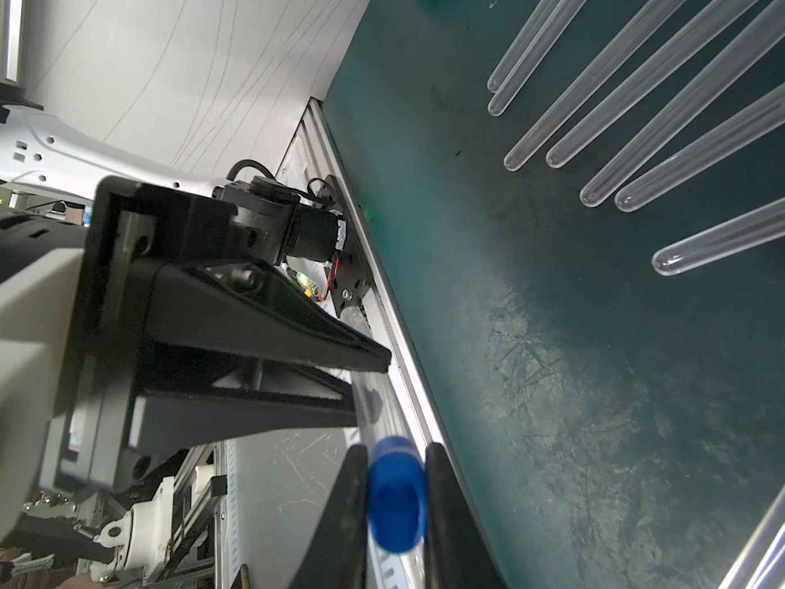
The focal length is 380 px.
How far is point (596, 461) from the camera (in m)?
0.213
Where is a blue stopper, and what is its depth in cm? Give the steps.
Pixel: (395, 479)
Edges: (368, 494), (425, 494)
Size in pixels = 425 - 368 = 57 px
Actual size ~ 1.2 cm
Depth = focal length * actual size / size in pixels = 380 * 1.2 / 57 = 8.0 cm
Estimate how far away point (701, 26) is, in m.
0.213
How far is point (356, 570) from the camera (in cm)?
6.5
